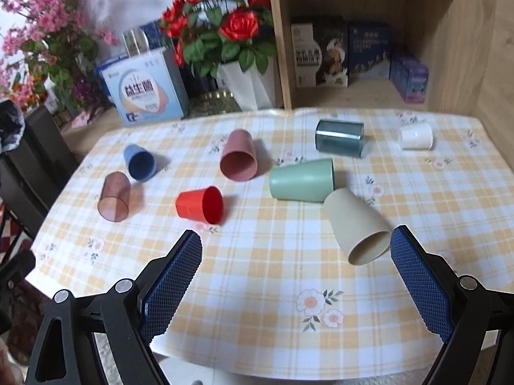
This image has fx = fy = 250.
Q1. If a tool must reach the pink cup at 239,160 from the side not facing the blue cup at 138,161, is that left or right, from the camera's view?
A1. right

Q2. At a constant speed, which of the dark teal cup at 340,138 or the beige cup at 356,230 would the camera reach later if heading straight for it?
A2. the dark teal cup

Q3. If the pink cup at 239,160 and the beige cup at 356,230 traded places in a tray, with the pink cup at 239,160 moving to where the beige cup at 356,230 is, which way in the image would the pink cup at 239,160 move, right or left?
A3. right

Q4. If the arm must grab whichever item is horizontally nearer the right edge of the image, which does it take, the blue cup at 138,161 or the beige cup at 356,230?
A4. the beige cup

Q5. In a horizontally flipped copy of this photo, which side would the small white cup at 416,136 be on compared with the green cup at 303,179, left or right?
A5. left

